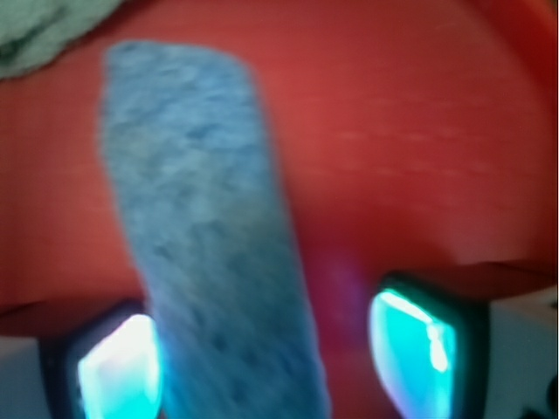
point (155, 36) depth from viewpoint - 0.070 meters
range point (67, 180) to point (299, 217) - 0.059 meters
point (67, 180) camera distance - 0.071 meters
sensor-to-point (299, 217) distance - 0.070 meters
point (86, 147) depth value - 0.072 meters
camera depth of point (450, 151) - 0.070 meters
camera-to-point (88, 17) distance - 0.068 meters
